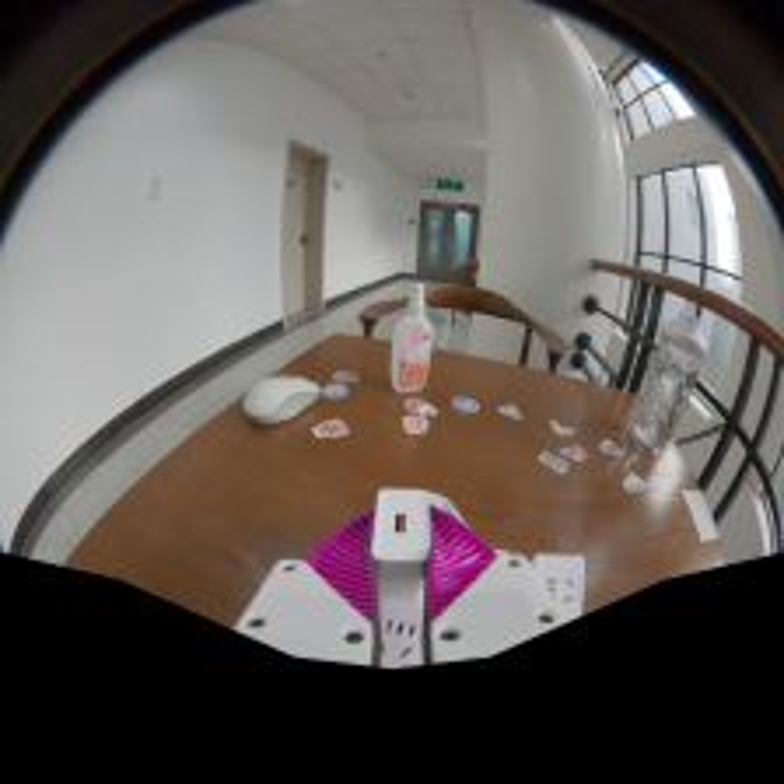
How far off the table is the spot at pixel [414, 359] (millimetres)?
54 mm.
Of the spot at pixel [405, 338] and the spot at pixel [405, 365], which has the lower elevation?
The spot at pixel [405, 365].
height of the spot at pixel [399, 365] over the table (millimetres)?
44 mm.
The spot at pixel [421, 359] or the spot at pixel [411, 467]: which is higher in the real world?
The spot at pixel [421, 359].
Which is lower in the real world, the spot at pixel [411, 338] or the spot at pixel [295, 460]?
The spot at pixel [295, 460].
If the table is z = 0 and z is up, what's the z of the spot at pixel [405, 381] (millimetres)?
21 mm.
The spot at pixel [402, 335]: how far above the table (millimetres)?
85 mm.
